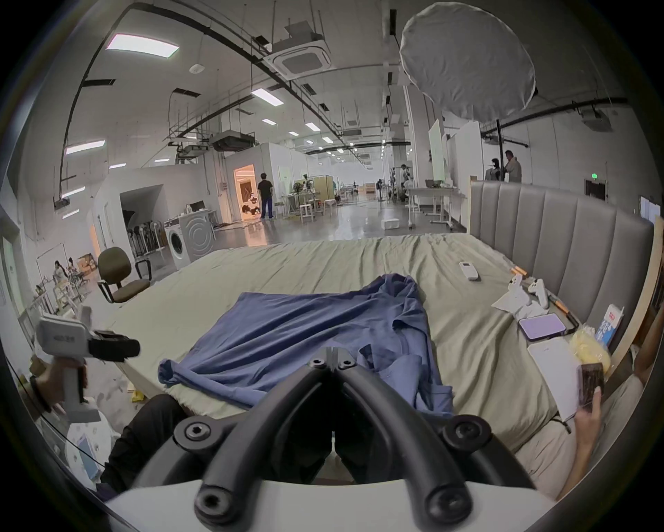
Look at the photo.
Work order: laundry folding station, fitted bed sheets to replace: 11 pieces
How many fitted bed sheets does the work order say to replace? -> The work order says to replace 11 pieces.
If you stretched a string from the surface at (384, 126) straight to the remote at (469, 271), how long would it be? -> 7.96 metres
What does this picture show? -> It shows a fisheye view from a robot or gripper camera facing a bed with a crumpled blue garment on it, inside a large indoor workspace.
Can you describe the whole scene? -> A bed with a pale green sheet and a grey padded headboard fills the foreground, with a blue garment spread on it and assorted small items near the headboard. Behind it is a big, bright hall with ceiling lights, a washing machine, an office chair and a few people standing in the distance. Black gripper parts show at the bottom, and people's hands and legs are visible at both sides.
